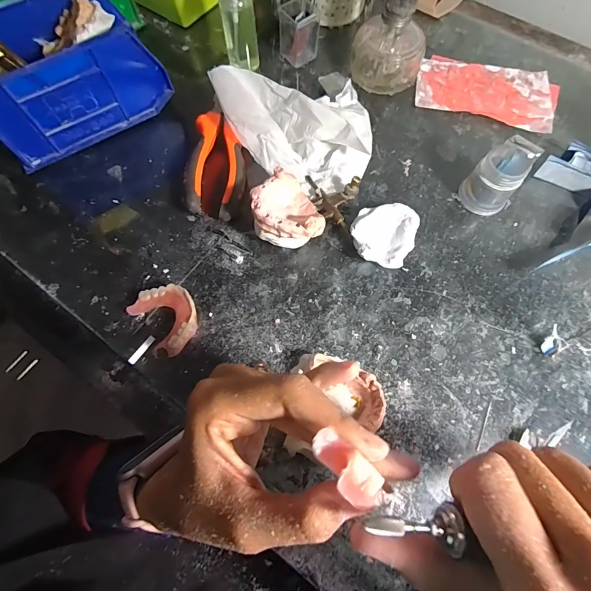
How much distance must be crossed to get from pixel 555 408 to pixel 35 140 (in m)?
0.520

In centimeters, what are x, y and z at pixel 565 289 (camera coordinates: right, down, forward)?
(24.1, -0.5, 31.3)

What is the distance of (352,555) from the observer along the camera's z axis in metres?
0.244

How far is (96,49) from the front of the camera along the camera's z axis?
1.007 feet

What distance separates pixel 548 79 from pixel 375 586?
526 mm

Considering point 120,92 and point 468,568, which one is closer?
point 468,568

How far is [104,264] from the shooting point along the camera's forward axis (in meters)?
0.323

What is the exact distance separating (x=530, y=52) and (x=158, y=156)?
0.452 m

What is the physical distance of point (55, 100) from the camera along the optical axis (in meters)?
0.321

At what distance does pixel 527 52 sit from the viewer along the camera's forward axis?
1.373 feet

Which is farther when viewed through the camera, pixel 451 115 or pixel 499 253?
pixel 451 115

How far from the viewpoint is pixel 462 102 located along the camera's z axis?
0.384 metres

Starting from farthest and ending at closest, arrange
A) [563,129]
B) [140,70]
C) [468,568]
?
[563,129]
[140,70]
[468,568]

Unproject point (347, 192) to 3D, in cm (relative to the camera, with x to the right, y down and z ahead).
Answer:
(4.9, -9.7, 33.1)

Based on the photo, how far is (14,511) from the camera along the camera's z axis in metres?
0.235

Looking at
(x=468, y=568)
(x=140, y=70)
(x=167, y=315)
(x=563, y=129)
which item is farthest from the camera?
(x=563, y=129)

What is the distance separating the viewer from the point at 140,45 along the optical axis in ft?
1.068

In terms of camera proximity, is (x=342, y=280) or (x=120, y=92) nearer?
(x=342, y=280)

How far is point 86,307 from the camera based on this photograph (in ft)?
1.013

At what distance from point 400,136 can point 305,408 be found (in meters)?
0.342

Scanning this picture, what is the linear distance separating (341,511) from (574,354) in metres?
0.270

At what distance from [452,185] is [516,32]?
10.18 inches

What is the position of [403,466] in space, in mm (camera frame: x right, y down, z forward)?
(41, 66, 135)
